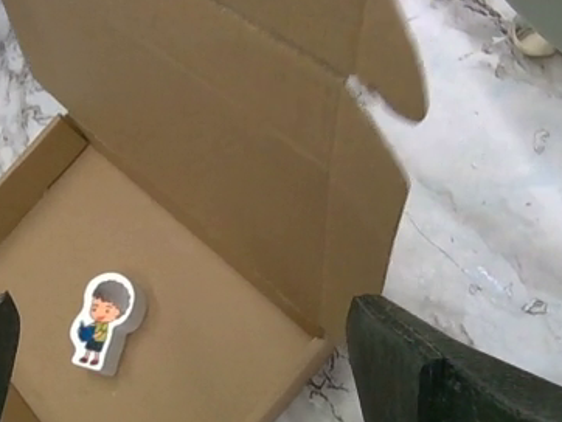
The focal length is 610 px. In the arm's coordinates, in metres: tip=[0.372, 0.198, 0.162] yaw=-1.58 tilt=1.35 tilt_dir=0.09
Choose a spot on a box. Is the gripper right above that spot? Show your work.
Box: pixel (176, 323)
Where the gripper would land: (313, 403)
Error right in the picture ≈ -0.067 m
Error up in the picture ≈ 0.045 m
Picture right, in the arm's axes = (cos(yaw), sin(yaw)) = (cos(-1.58), sin(-1.58)) = (-0.009, -1.000)
Picture up, in the arm's axes = (-sin(yaw), cos(yaw)) = (1.000, -0.009)
Move = error right × picture right + error up × picture up = -0.067 × (-0.009, -1.000) + 0.045 × (1.000, -0.009) = (0.046, 0.067) m
New position = tip + move = (0.372, 0.198) + (0.046, 0.067) = (0.418, 0.265) m
Distance to move = √(0.046² + 0.067²) = 0.081 m
Lined up (within 0.02 m)? 0.081 ≥ 0.02, so no
